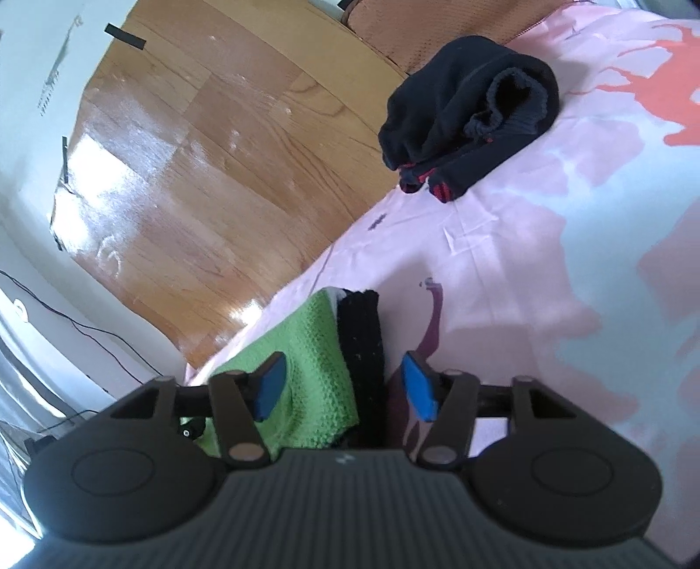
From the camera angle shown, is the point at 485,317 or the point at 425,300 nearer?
the point at 485,317

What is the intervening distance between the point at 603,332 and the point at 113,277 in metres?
0.83

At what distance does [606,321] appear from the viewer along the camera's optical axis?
103mm

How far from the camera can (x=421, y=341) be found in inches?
7.49

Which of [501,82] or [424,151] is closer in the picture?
[501,82]

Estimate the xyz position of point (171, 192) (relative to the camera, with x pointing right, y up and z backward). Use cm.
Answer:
(-32.9, 18.6, -50.5)

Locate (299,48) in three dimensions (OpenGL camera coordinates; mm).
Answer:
(-79, 360, -372)

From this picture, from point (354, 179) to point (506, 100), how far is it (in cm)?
28.8

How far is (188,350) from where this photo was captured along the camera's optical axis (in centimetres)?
70.1

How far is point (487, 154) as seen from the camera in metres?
0.24

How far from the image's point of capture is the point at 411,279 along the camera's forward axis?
0.24m

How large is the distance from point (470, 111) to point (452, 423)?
0.27 meters

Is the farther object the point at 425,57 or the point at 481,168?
the point at 425,57

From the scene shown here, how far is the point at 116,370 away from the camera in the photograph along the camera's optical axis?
68.7cm

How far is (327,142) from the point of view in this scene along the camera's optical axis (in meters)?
0.45

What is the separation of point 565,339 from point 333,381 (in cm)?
11.3

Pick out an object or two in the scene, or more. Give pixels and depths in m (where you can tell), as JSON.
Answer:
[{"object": "black band", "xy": [363, 342]}, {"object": "green cloth", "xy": [315, 350], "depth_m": 0.180}]

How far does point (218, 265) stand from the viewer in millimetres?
583
